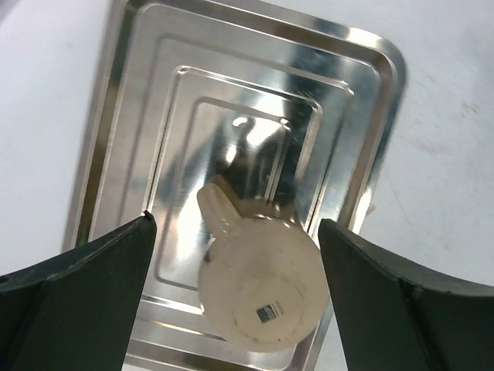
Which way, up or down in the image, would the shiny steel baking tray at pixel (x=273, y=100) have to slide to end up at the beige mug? down
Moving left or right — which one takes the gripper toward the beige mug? right
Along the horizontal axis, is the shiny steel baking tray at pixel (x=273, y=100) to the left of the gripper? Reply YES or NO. NO.
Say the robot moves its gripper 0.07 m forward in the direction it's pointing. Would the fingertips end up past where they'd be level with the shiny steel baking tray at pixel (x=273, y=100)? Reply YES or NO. NO.
